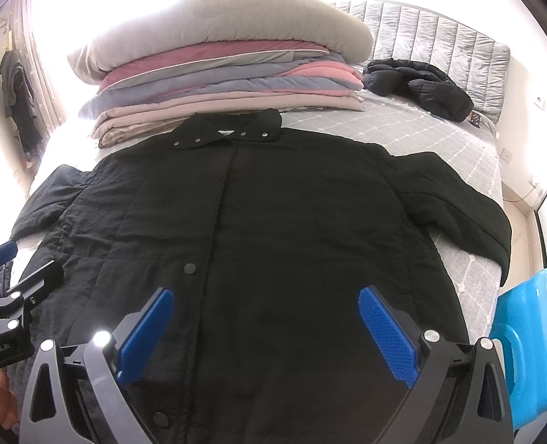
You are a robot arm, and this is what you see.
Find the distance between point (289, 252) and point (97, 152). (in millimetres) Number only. 680
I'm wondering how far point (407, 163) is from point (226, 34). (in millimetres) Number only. 551
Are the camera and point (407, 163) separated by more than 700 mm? no
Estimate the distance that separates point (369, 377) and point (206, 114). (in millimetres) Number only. 616
